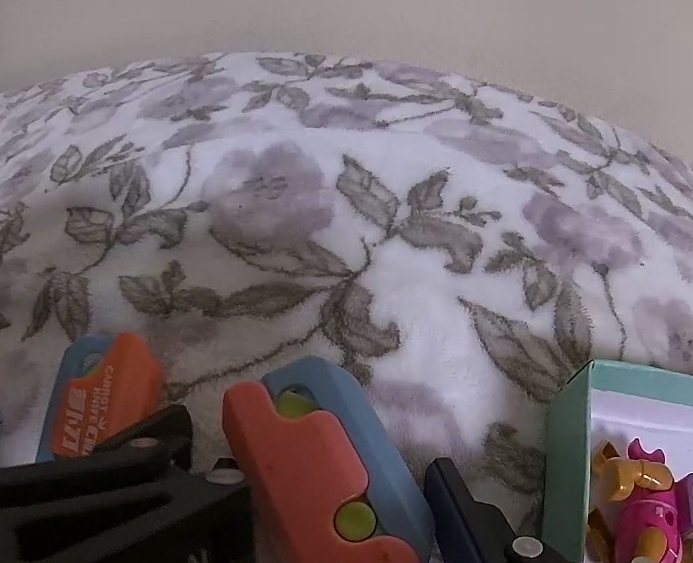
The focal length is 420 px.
Along the optical axis, what's the offset from pixel <28, 247> to pixel <87, 103> in metres? No need to be exact. Answer: 0.12 meters
how far away is pixel <306, 401> from the camera in this shot
Answer in metres. No need to be exact. Answer: 0.11 meters
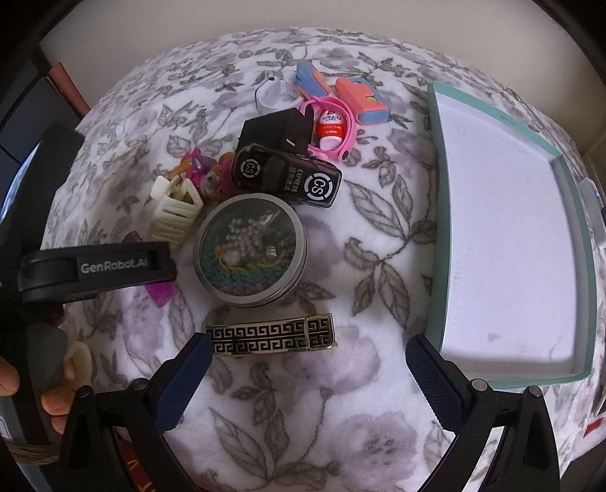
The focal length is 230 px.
Along the optical axis, what's the offset from pixel <172, 392> to pixel <478, 142> in metres? No need to be exact. Answer: 0.11 meters
how far away is pixel <229, 191> from the camera in this shot
Answer in metres. No need to be exact. Answer: 0.15 meters
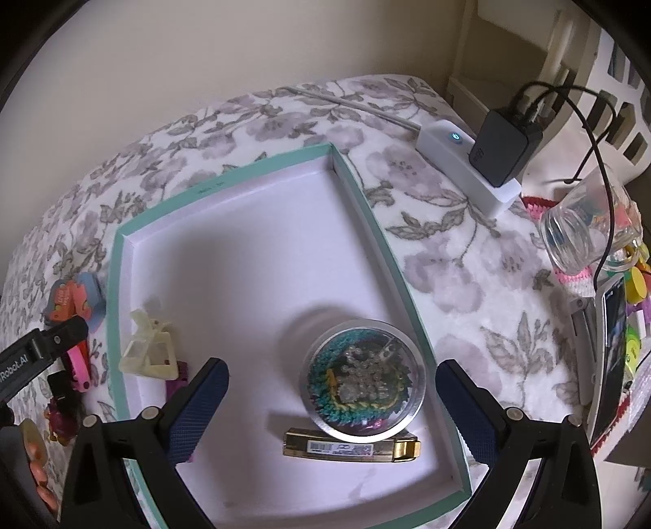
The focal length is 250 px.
Along the optical axis, what's the offset from pixel <143, 255> to pixel <449, 92> in metres? No need to be exact. Answer: 0.14 meters
how far away is pixel <157, 339> from the camera in this shot
Answer in metres. No need to be exact. Answer: 0.14 meters
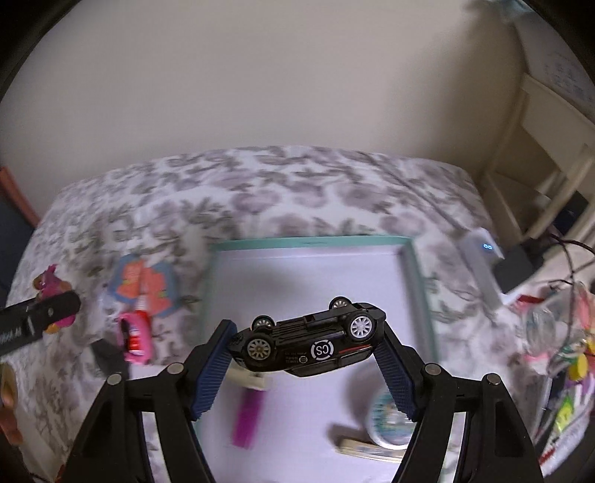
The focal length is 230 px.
Along the optical axis, what's the offset from pixel <138, 272> to pixel <172, 130> in metres? No need to be exact. Answer: 0.13 meters
how far away is pixel <344, 394> from the camera in this shot
Answer in metres. No need to be exact. Answer: 0.19 meters
